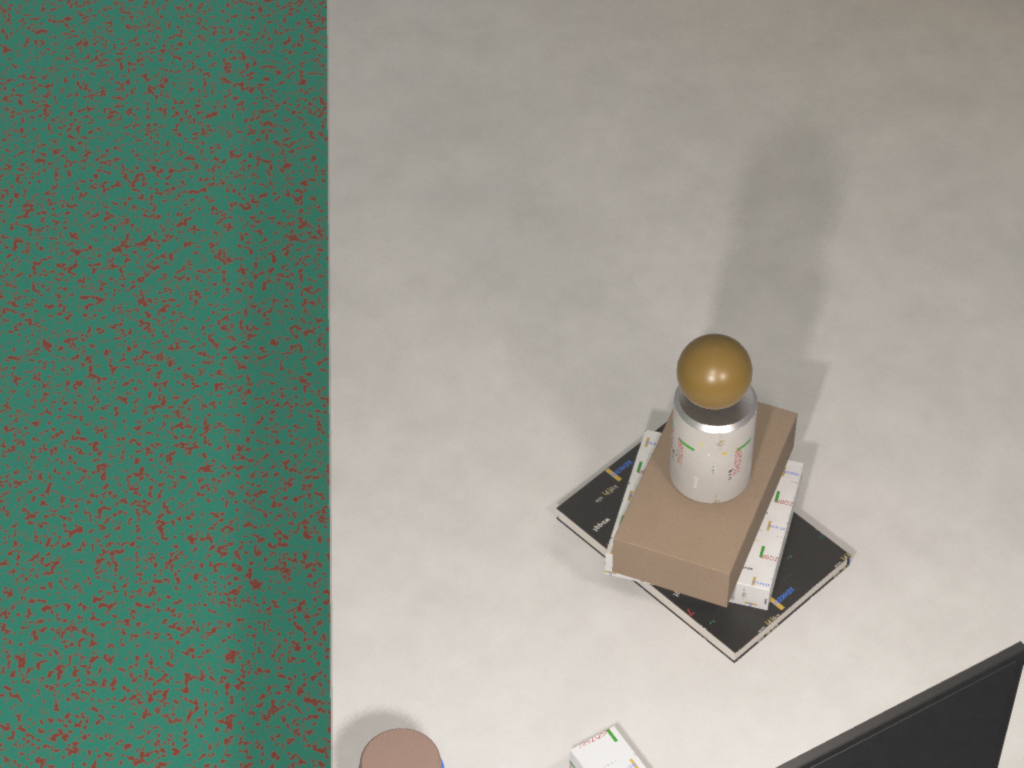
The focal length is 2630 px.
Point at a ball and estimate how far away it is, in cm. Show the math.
Pixel: (714, 371)
Edges: (677, 367), (751, 375)
Span in the image = sqrt((751 - 677)^2 + (375 - 367)^2) = 74 px
True span ≈ 6.4 cm
Depth = focal length * true span / span in the image = 2630 * 6.4 / 74 = 227.5 cm
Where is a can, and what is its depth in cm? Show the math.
Pixel: (712, 448)
Edges: (671, 440), (753, 445)
Span in the image = sqrt((753 - 671)^2 + (445 - 440)^2) = 82 px
True span ≈ 7.3 cm
Depth = focal length * true span / span in the image = 2630 * 7.3 / 82 = 234.1 cm
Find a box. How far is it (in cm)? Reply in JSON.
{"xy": [699, 532], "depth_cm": 236.8}
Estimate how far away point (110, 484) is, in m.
3.387
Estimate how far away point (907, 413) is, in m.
2.587
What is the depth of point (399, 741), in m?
2.192
